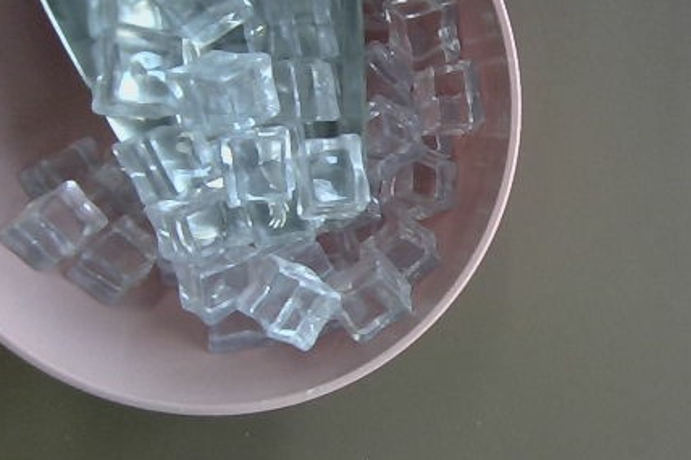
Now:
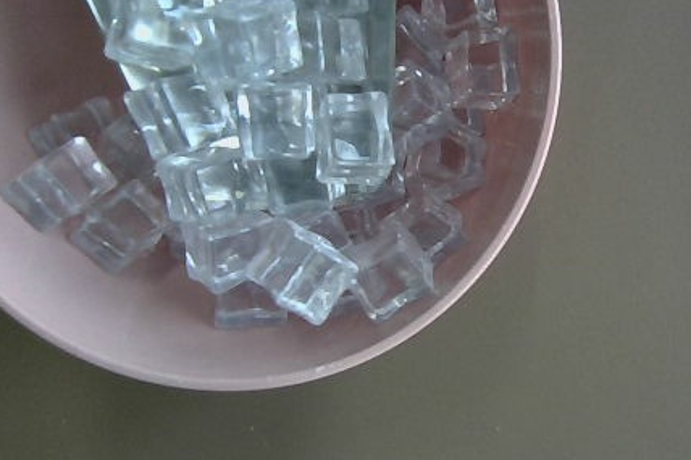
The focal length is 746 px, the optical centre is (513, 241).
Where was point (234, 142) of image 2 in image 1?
[219, 184]
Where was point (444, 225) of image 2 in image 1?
[419, 249]
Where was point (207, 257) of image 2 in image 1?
[199, 290]
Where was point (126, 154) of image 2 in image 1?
[114, 192]
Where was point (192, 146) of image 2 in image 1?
[179, 192]
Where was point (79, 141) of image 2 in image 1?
[70, 184]
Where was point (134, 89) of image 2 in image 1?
[122, 140]
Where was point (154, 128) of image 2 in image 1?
[142, 175]
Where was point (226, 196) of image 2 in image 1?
[214, 233]
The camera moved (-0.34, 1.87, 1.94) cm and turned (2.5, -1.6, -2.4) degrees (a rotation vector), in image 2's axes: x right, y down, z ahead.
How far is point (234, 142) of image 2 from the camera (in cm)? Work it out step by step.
In image 1: (219, 184)
Lens distortion: small
Without the rotation = (219, 184) rotated by (-2.5, 1.6, 2.4) degrees = (245, 205)
Shift in y = 205 - 142 = 63 px
Pixels from centre = 205 - 241 = -36 px
Depth = (focal length · move down - pixels from centre · move ahead) / shift = (746 · 1.87 - (-36) · 1.94) / 63 = (1395.02 - (-69.84)) / 63 = 1464.86 / 63 = 23.3 cm
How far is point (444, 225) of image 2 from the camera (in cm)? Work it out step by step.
In image 1: (419, 249)
Lens distortion: small
Without the rotation = (419, 249) rotated by (-2.5, 1.6, 2.4) degrees = (439, 278)
Shift in y = 278 - 225 = 53 px
Pixels from centre = 278 - 241 = 37 px
Depth = (focal length · move down - pixels from centre · move ahead) / shift = (746 · 1.87 - 37 · 1.94) / 53 = (1395.02 - 71.78) / 53 = 1323.24 / 53 = 25.0 cm
